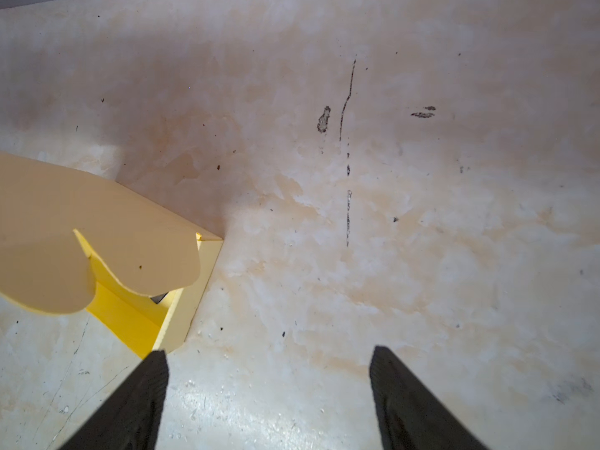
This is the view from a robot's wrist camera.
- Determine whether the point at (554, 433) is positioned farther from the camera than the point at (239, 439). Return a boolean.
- false
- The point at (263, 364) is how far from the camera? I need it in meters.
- 0.242 m
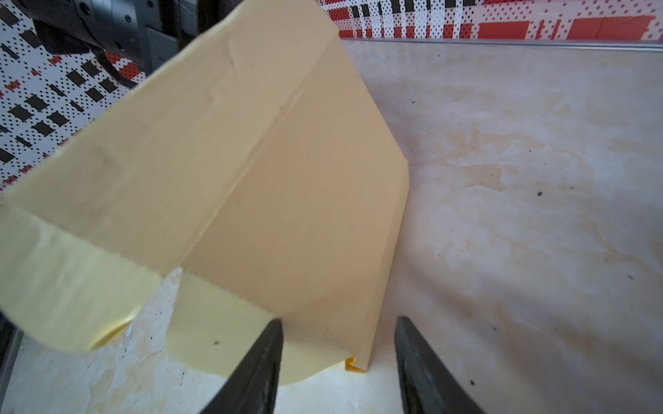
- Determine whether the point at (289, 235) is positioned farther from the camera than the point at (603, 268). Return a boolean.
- false
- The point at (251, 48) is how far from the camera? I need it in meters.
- 0.093 m
